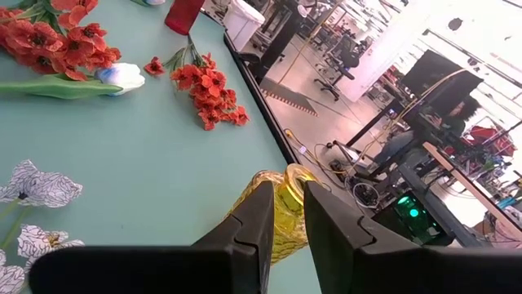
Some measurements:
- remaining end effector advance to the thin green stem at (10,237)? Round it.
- 0.03 metres.
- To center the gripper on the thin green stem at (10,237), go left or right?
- Left.
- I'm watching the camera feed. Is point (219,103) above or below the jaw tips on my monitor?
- Above.
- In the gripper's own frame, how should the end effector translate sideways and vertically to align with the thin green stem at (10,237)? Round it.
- Left 0.16 metres, then down 0.05 metres.
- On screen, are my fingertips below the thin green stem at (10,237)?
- No.
